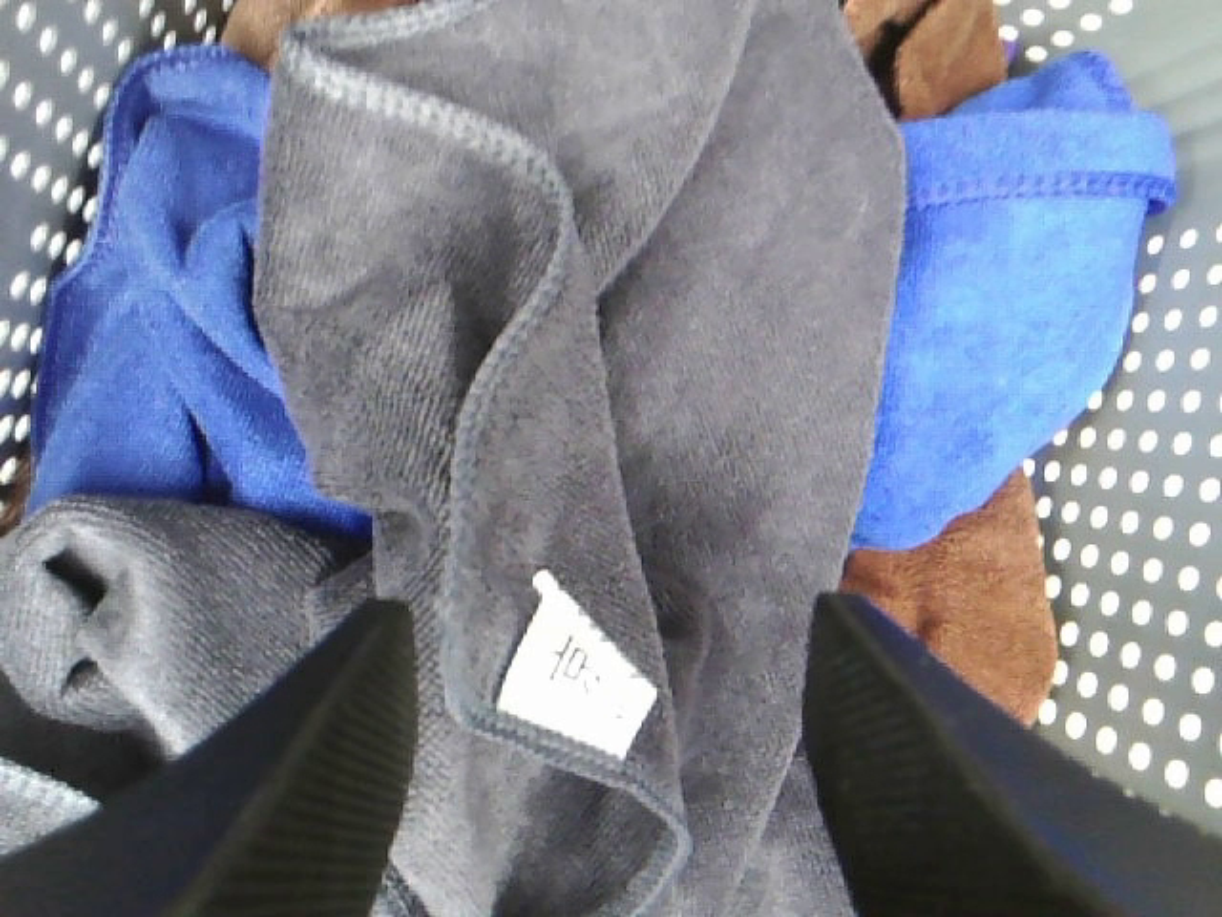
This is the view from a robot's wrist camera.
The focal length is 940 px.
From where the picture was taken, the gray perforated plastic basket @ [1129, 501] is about 0.234 meters away.
